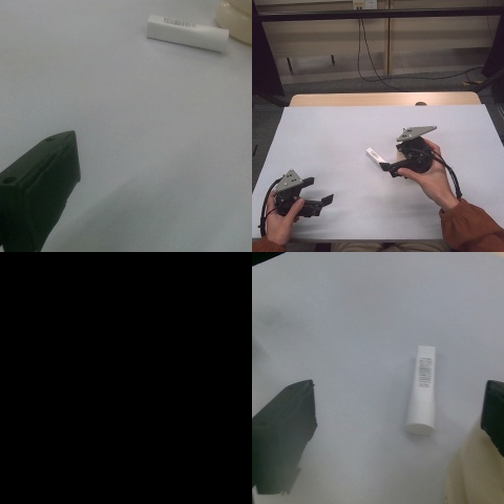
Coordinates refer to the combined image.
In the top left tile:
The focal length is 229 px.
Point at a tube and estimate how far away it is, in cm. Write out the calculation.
Location: (187, 33)
Opposite edges: (147, 25), (227, 42)
Apparent span = sqrt((227 - 147)**2 + (42 - 25)**2) = 82 px
Real span ~ 8.8 cm
Depth = focal length * real span / apparent span = 229 * 8.8 / 82 = 24.6 cm
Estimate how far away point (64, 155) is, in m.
0.078
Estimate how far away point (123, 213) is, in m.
0.128
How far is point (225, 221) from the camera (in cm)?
13.4
